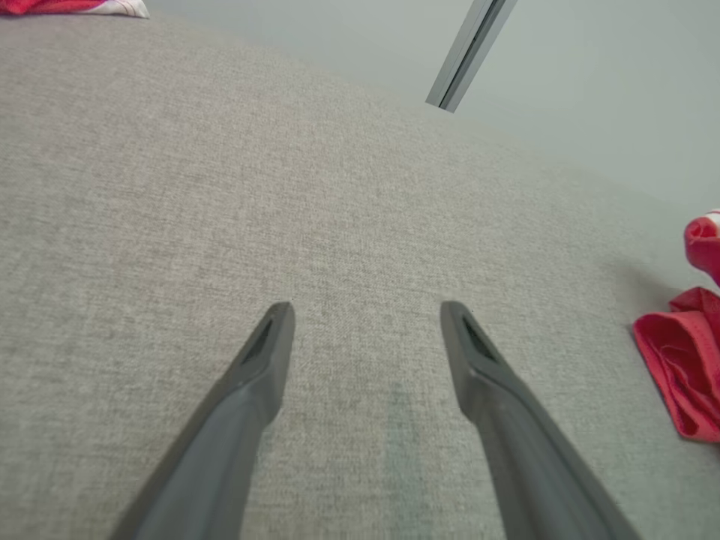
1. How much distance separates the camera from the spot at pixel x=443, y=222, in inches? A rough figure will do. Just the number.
8
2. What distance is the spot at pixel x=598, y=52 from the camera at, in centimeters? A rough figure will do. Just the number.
62
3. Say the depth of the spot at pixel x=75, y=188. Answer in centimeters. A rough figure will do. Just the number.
13
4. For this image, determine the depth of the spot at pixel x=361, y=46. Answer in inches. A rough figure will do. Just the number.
23
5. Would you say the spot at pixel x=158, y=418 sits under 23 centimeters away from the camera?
yes
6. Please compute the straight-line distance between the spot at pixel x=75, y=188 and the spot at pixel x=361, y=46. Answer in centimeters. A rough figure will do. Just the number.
57
